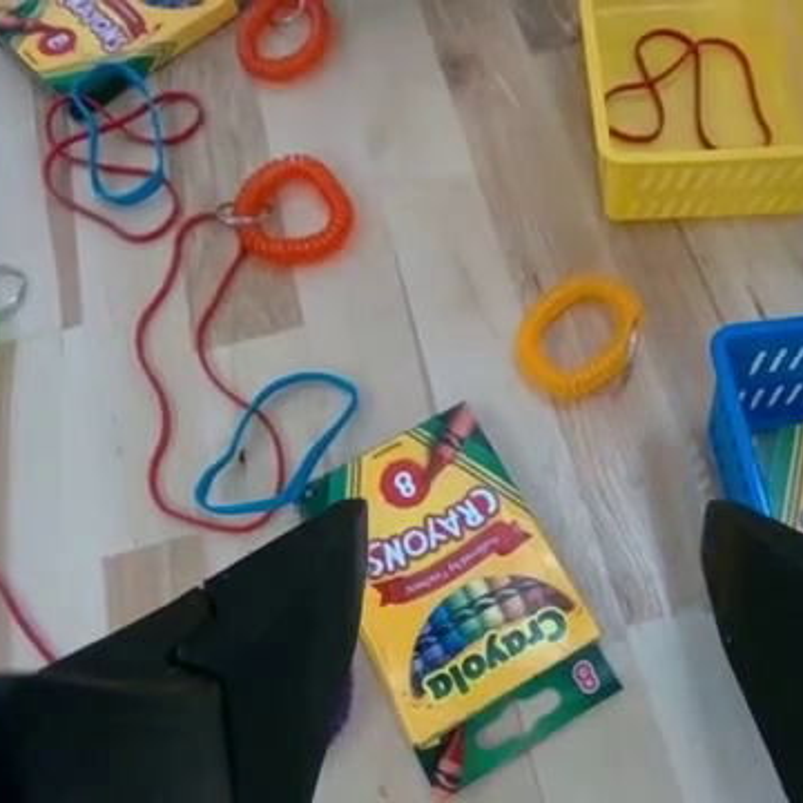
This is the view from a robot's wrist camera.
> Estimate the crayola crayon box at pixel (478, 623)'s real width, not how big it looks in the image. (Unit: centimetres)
6.9 cm
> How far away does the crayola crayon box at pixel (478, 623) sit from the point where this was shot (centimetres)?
24.3 cm
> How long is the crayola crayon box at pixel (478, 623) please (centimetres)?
11.4 cm
